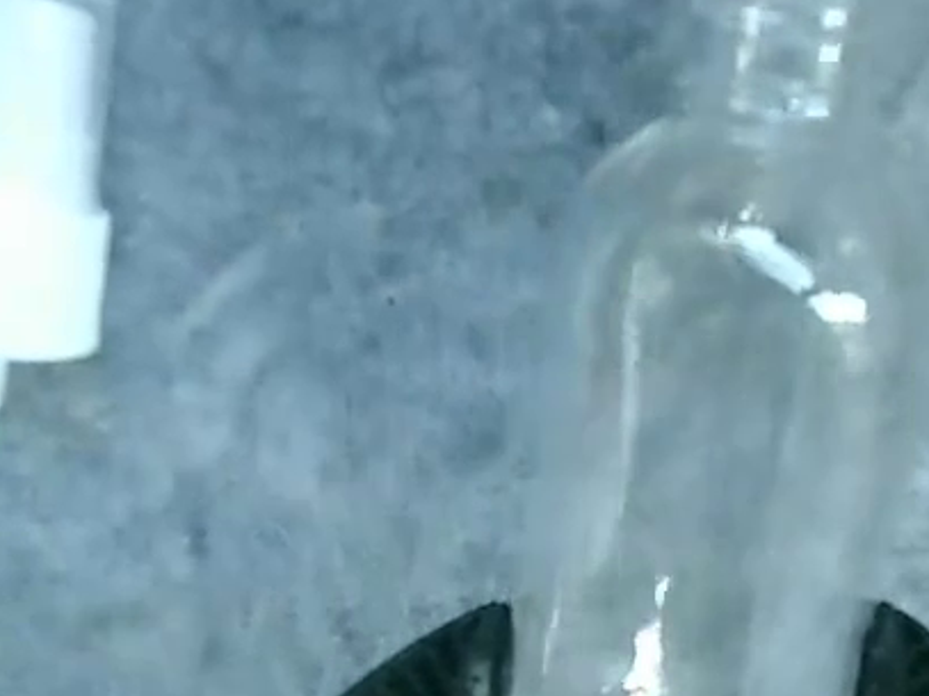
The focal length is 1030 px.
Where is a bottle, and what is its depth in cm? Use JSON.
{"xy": [747, 318], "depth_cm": 12.4}
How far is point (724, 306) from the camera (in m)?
0.124
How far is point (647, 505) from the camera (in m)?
0.133
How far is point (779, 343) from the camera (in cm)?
12.5
